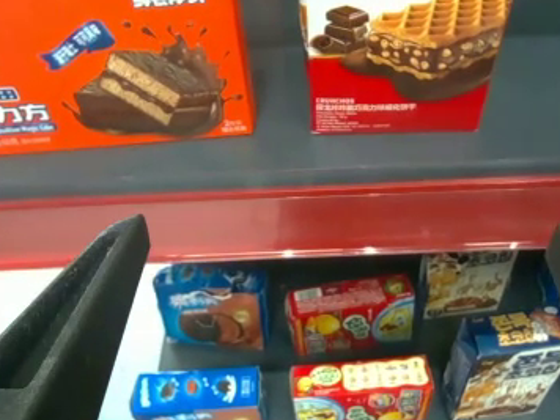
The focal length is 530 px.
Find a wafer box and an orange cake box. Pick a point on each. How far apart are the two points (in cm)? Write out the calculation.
Wafer box: at (409, 49), depth ≈ 25.6 cm
Orange cake box: at (62, 57), depth ≈ 25.5 cm
Difference across the image ≈ 17.0 cm
Depth difference = 25.6 − 25.5 = 0.1 cm
Straight-line distance = √(difference across the image² + depth difference²) = √(17.0² + 0.1²) = 17.0 cm
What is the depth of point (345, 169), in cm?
27.7
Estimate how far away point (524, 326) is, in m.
0.491
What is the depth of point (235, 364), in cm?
64.4
